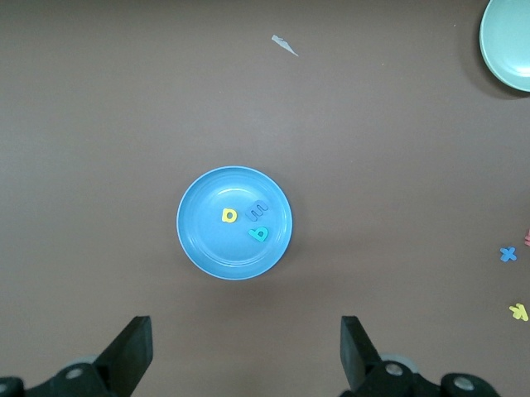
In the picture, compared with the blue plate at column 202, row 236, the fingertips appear lower.
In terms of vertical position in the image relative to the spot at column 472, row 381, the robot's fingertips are further up.
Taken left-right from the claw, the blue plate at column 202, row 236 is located 10.6 cm to the left.
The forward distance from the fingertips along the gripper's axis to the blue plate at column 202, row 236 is 40.3 cm.
